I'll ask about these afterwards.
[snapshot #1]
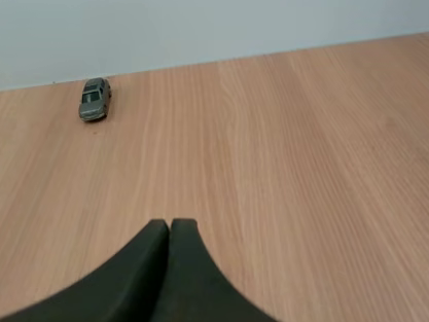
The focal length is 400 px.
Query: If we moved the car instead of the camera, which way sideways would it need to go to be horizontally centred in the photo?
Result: Right.
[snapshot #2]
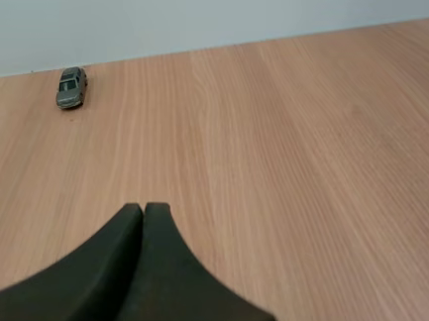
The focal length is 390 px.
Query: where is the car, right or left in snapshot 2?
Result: Left.
